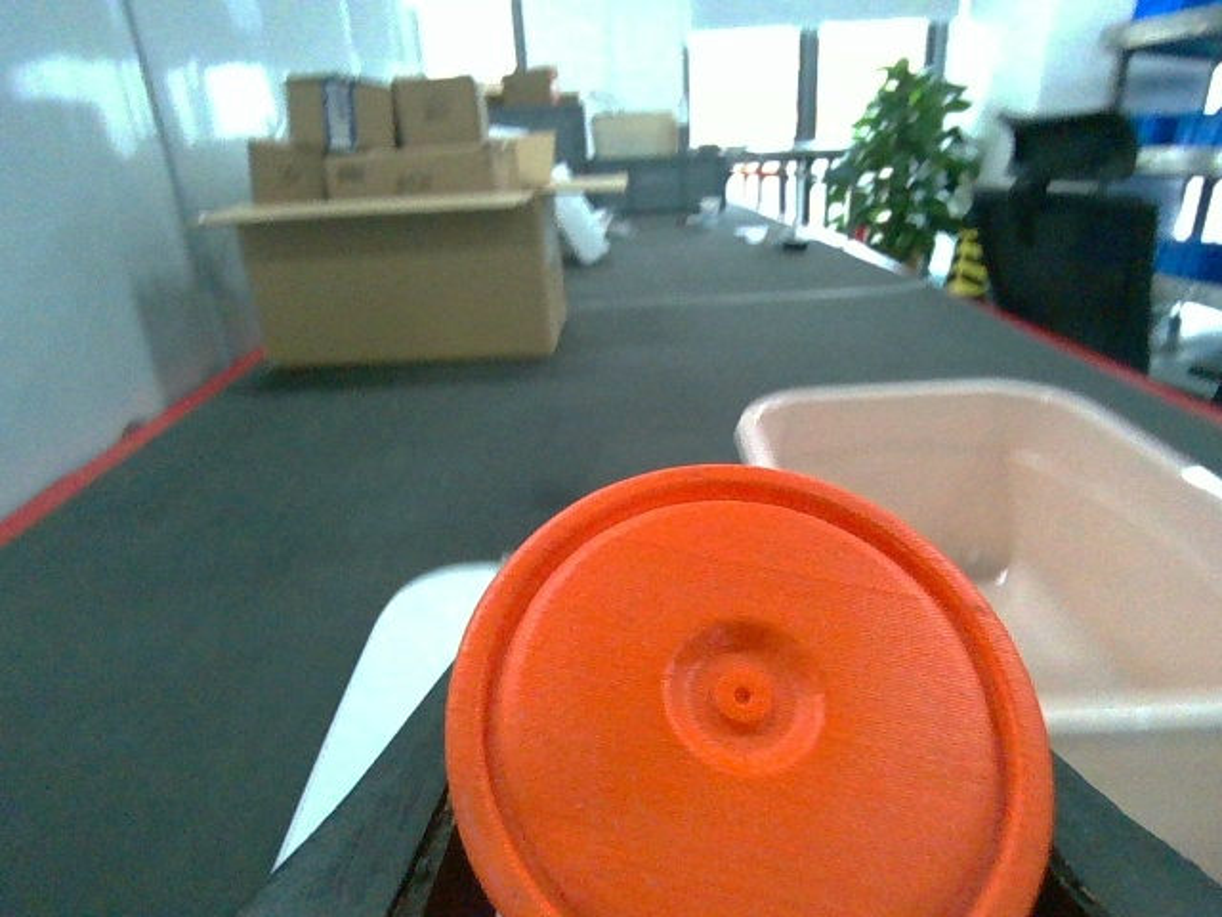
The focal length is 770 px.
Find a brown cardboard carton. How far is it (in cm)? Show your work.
Pixel: (451, 167)
Endpoints: (326, 176), (517, 163)
Size in pixels = √((517 - 326)² + (176 - 163)²) = 191 px
Real size ≈ 28.6 cm
Distance = focal length × real size / size in pixels = 770 × 28.6 / 191 = 115.3 cm
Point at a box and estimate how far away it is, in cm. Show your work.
Pixel: (434, 109)
Endpoints: (395, 113), (485, 107)
Size in pixels = √((485 - 395)² + (113 - 107)²) = 90 px
Real size ≈ 13.3 cm
Distance = focal length × real size / size in pixels = 770 × 13.3 / 90 = 113.8 cm
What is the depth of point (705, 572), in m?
0.067
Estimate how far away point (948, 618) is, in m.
0.067
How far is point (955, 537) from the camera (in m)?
0.567
